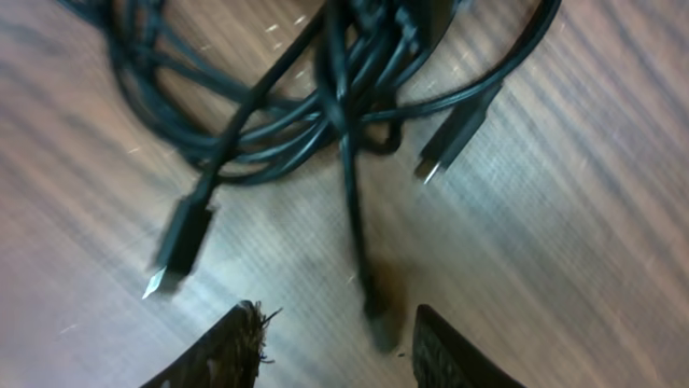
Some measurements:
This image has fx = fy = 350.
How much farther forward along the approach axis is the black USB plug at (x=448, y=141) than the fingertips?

0.046 meters

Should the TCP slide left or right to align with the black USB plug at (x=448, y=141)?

right

